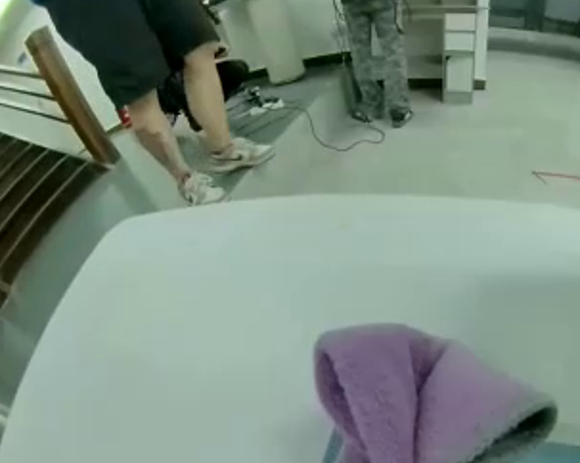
Relative to the camera, the purple cloth at (x=402, y=406) sits at a depth of 8 centimeters.
Relative to the camera, pixel (x=404, y=251) sits at a depth of 18 centimeters.
Relative to the camera, pixel (x=318, y=284) sits at a depth of 19 centimeters.
Relative to the camera, pixel (x=322, y=236) sits at a depth of 22 centimeters.
Relative to the camera, pixel (x=546, y=178) sits at a depth of 115 centimeters.
Relative to the camera, pixel (x=544, y=178) sits at a depth of 115 centimeters.
The distance between the lens and pixel (x=257, y=458) is 13 centimeters.
The image puts pixel (x=536, y=209) at a depth of 17 centimeters.
